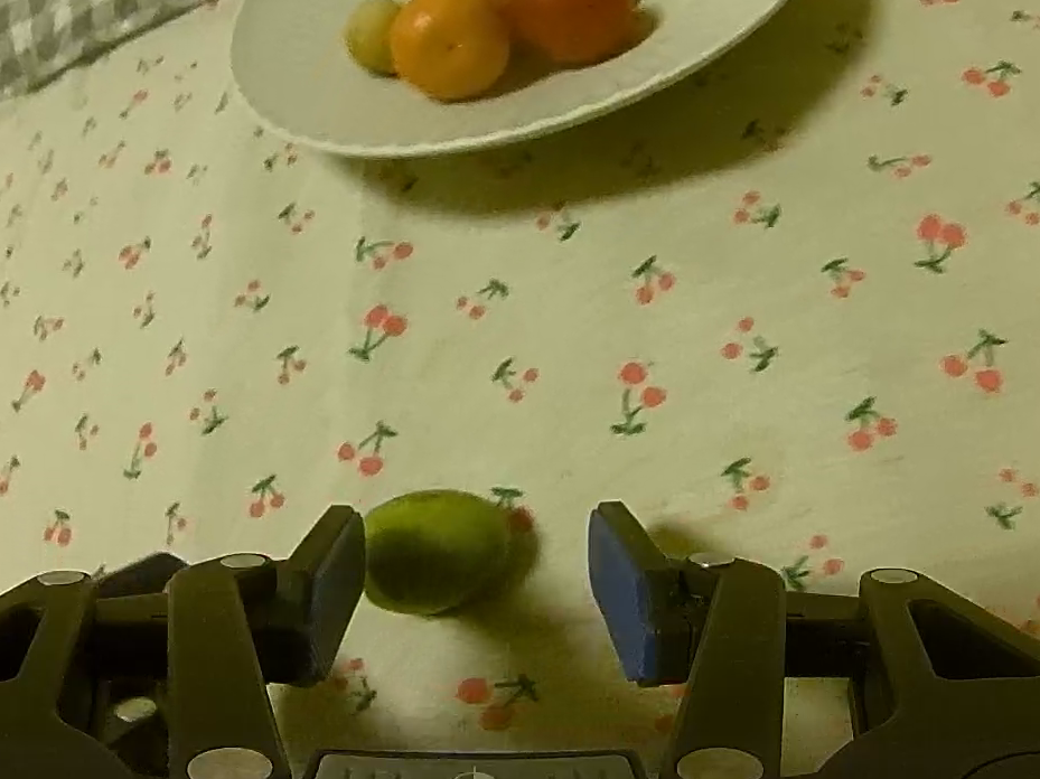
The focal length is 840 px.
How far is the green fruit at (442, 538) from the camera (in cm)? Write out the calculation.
Physical span ≈ 2.7 cm
Edges: (442, 489), (444, 614)
Span in the image = √((444 - 442)² + (614 - 489)²) = 125 px
Depth = focal length · physical span / span in the image = 840 · 2.7 / 125 = 18.1 cm
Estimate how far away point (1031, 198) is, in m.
0.18
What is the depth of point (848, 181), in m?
0.21
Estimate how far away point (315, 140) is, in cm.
22.8
